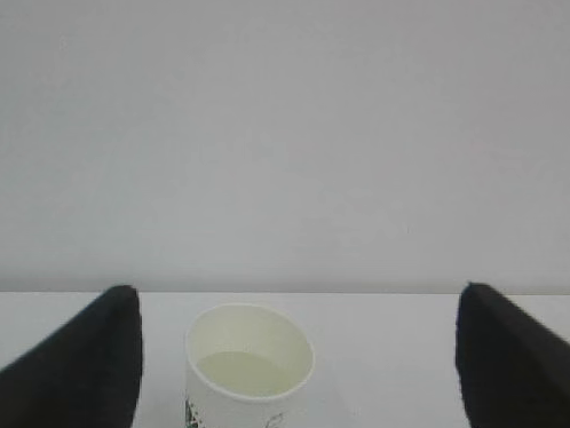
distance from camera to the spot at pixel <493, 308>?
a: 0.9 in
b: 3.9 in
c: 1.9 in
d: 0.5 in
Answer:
b: 3.9 in
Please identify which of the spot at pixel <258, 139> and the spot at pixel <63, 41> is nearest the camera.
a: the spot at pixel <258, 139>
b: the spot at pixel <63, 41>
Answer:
b: the spot at pixel <63, 41>
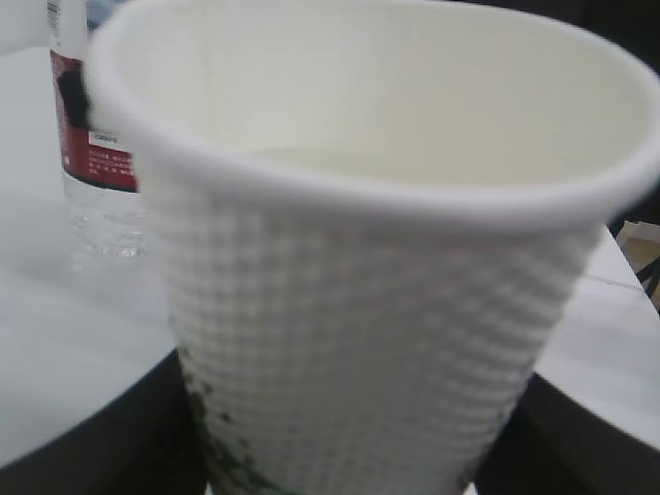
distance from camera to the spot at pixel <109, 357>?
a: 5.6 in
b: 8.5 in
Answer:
b: 8.5 in
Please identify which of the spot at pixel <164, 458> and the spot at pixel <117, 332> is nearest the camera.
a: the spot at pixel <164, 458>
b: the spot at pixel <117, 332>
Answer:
a: the spot at pixel <164, 458>
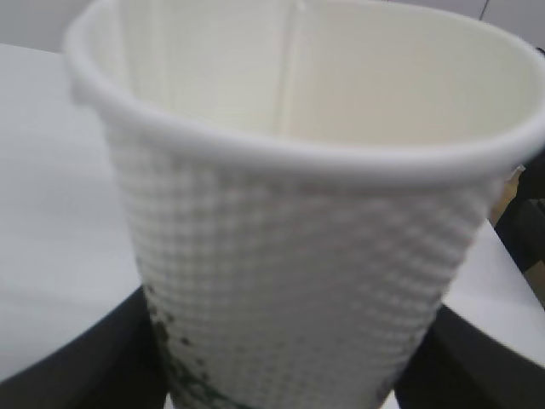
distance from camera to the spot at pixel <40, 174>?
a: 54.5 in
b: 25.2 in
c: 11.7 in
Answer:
c: 11.7 in
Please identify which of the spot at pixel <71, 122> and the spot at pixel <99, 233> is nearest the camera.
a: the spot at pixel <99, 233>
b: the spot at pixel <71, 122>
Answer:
a: the spot at pixel <99, 233>
